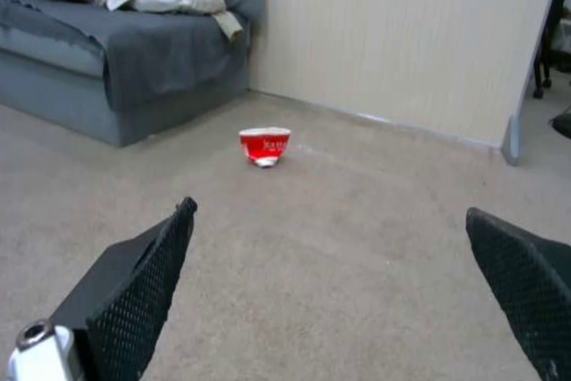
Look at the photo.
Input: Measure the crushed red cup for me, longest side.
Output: 13.8 cm.
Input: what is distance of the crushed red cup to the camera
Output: 99.0 cm.
